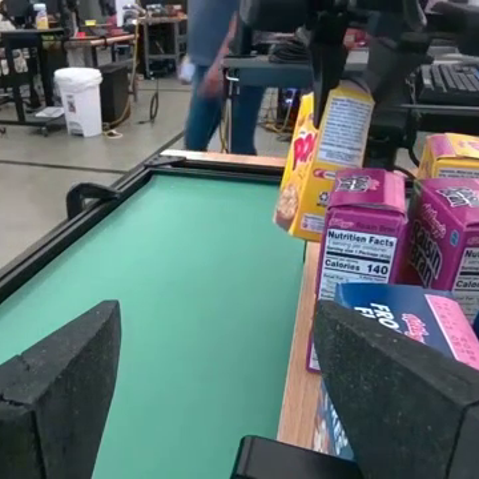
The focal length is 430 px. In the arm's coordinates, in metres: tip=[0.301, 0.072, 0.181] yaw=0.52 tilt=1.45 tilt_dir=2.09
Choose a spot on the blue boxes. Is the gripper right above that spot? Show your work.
Blue boxes: at (429, 331)
Going straight down, the gripper lands: below the image
Offset right in the image ≈ 0.073 m
Offset up in the image ≈ 0.024 m
Image right, in the arm's axes = (cos(yaw), sin(yaw)) = (cos(0.52), sin(0.52)) = (0.868, 0.497)
Image up, in the arm's axes = (-sin(yaw), cos(yaw)) = (-0.497, 0.868)
Move = offset right · image right + offset up · image up = 0.073 · (0.868, 0.497) + 0.024 · (-0.497, 0.868) = (0.051, 0.057) m
Target = tip + move = (0.301, 0.072) + (0.051, 0.057) = (0.352, 0.129) m
Length of the move = √(0.051² + 0.057²) = 0.076 m
Lined up (within 0.02 m)? 0.076 ≥ 0.02, so no
